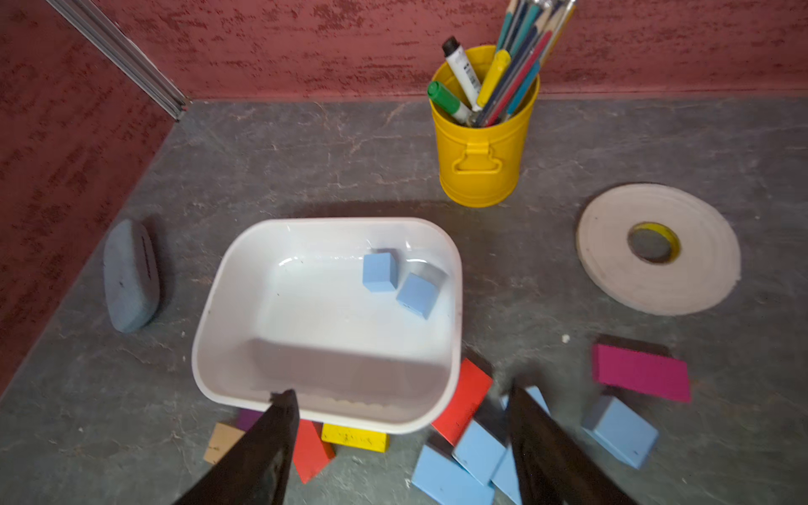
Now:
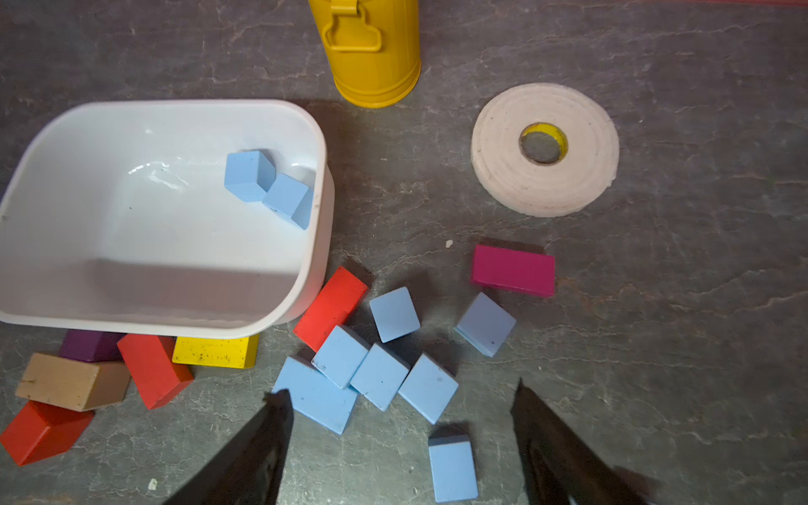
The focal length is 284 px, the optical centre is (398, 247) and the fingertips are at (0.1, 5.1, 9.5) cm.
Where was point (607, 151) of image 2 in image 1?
[726, 250]
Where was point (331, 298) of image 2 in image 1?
[462, 391]
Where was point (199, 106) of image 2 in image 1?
[348, 222]
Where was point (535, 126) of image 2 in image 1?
[642, 225]
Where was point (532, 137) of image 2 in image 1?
[639, 234]
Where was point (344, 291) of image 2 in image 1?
[472, 383]
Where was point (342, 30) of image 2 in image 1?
[467, 161]
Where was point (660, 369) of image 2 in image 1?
out of view
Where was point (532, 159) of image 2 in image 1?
[644, 258]
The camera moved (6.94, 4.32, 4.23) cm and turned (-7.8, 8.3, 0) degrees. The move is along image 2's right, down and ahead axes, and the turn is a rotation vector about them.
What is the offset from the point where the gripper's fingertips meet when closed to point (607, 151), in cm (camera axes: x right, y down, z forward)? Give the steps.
Match in image 1: (726, 250)
Lens distortion: small, but non-square pixels can throw off triangulation
Depth by eye ≈ 24.2 cm
Right of the camera ≈ 17.8 cm
Down from the camera ≈ -7.7 cm
Offset = (right, down, depth) - fingertips = (17.8, -7.7, 24.2) - (0.1, 5.1, 9.5) = (17.7, -12.8, 14.7) cm
Is that point where the fingertips would close? no
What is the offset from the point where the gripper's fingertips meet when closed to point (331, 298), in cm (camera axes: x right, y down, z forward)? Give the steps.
Match in image 1: (462, 391)
Lens distortion: small
With the camera's turn undone = (462, 391) rotated by (7.8, -8.3, 0) degrees = (417, 343)
Parallax in x = 417 - 331 = 86 px
Pixels from centre = 417 - 398 = 19 px
Depth = (focal length * move right - pixels from centre * move ahead) / parallax = (284 * 6.94 - 19 * 4.23) / 86 = (1970.96 - 80.37) / 86 = 1890.59 / 86 = 22.0 cm
Right of the camera ≈ -5.2 cm
Down from the camera ≈ 3.7 cm
Offset = (right, down, depth) - fingertips = (-5.2, 3.7, 22.0) - (0.1, 5.1, 9.5) = (-5.3, -1.4, 12.5) cm
Is that point where the fingertips would close? no
